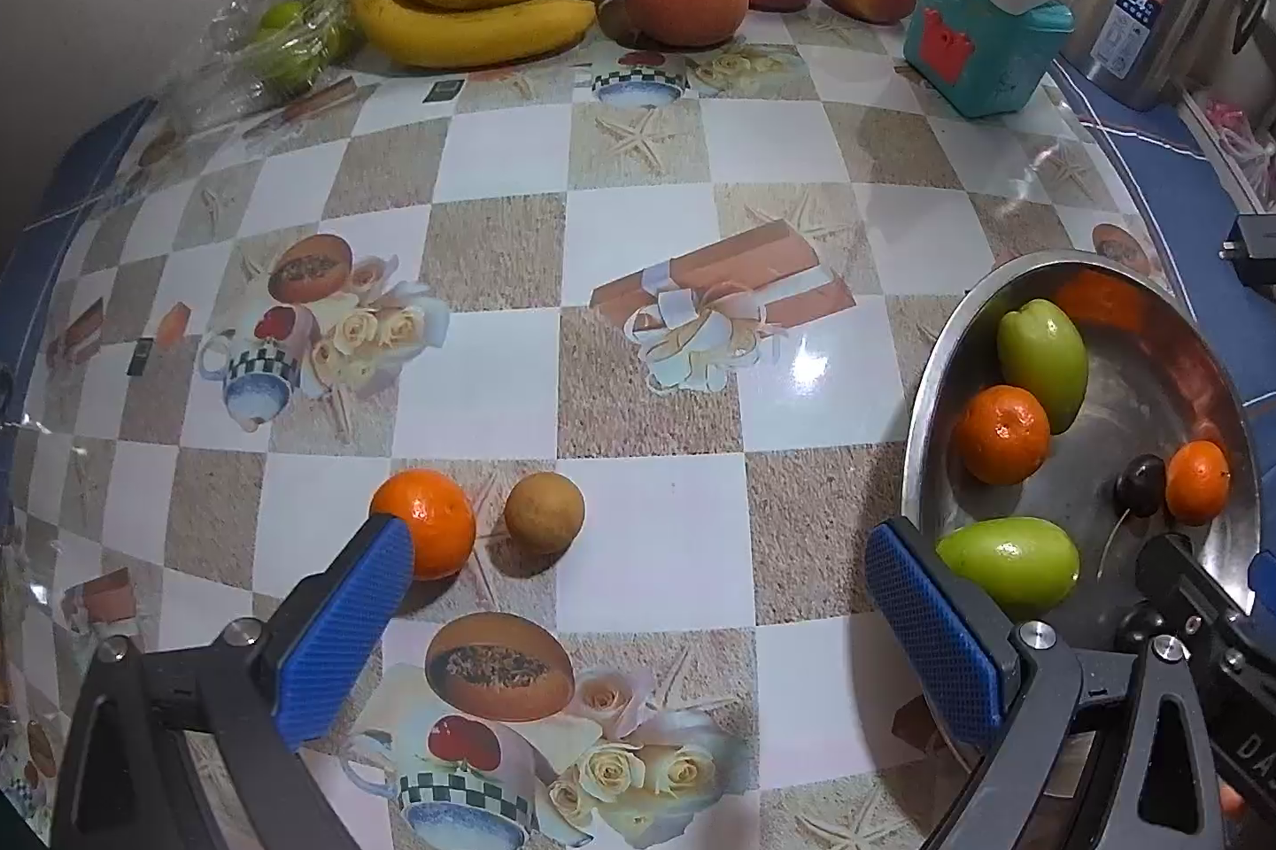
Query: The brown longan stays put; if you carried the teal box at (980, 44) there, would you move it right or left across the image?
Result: Left.
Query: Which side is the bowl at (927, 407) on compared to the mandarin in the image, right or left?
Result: Right.
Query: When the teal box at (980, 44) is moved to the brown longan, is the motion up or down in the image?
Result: Down.
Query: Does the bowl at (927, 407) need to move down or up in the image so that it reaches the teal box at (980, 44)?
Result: Up.
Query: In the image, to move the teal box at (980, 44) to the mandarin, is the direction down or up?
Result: Down.
